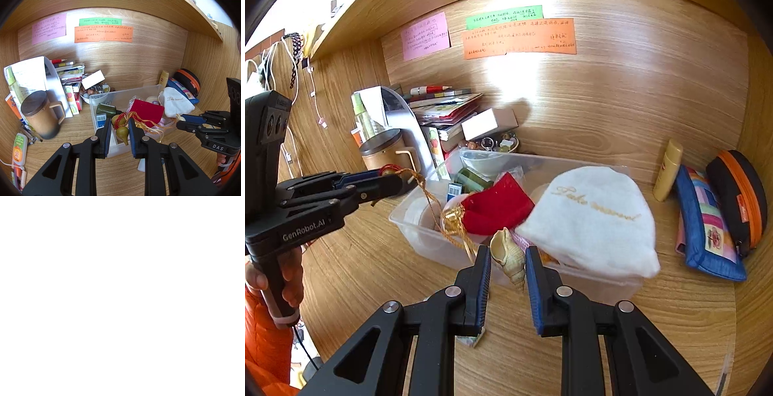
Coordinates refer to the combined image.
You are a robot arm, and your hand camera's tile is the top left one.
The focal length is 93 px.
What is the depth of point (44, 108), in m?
0.155
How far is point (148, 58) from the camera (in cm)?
35.9
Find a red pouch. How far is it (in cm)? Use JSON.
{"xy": [148, 111], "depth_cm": 20.8}
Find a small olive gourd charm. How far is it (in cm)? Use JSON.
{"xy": [121, 130], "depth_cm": 10.7}
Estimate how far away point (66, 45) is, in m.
0.236
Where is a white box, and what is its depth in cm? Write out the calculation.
Position in the image: (93, 79)
Edge pixels: (82, 85), (103, 74)
Span in pixels = sqrt((103 - 82)^2 + (85 - 74)^2) = 24 px
True span ≈ 7.2 cm
Depth = focal length * true span / span in pixels = 93 * 7.2 / 24 = 27.9 cm
